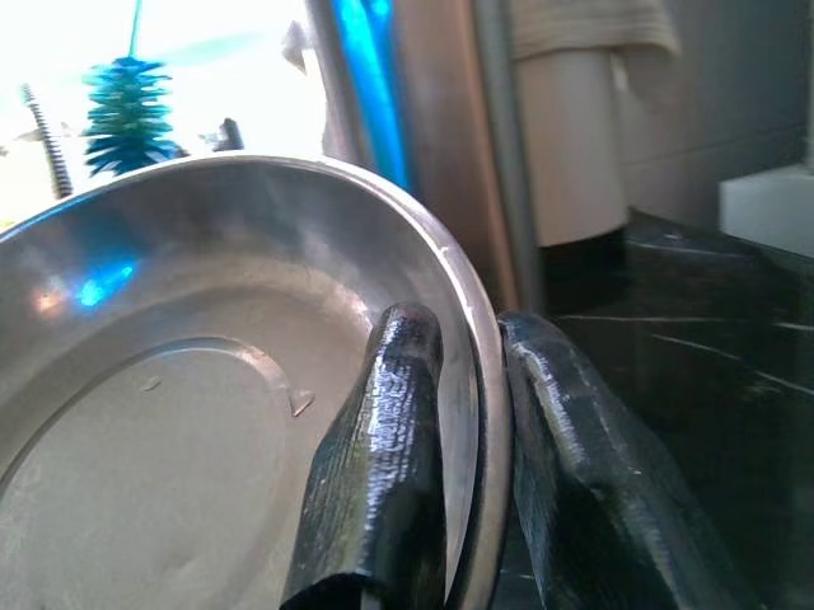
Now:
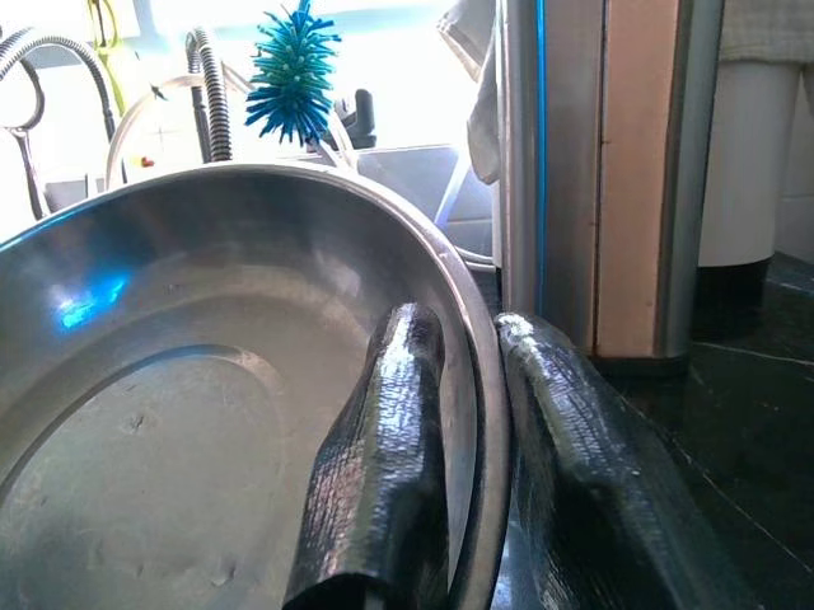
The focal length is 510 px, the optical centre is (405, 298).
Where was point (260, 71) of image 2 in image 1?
[94, 121]
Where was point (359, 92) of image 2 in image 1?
[226, 120]
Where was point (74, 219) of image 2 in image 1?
moved
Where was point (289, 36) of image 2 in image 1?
[118, 81]
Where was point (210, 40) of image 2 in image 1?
[38, 96]
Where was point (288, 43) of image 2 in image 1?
[118, 90]
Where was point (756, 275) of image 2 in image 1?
[611, 242]
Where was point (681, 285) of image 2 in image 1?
[528, 269]
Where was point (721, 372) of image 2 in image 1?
[580, 342]
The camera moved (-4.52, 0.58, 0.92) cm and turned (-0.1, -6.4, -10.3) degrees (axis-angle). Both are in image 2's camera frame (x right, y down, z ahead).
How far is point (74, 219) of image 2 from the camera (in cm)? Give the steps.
In image 1: it moved, so can't triangulate
Estimated depth ~ 17.6 cm
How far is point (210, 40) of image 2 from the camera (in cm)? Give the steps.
In image 1: (38, 96)
Lens distortion: small
Corrected for the turn = (38, 96) rotated by (0.1, 6.4, 10.3) degrees = (156, 55)
Disparity in x = 156 - 210 = -54 px
Pixels from centre = 156 - 405 = -249 px
Depth = (focal length * move right - pixels from centre * move ahead) / disparity = (510 * (-4.52) - (-249) * 0.92) / (-54) = (-2305.2 - (-229.08)) / (-54) = -2076.12 / (-54) = 38.4 cm
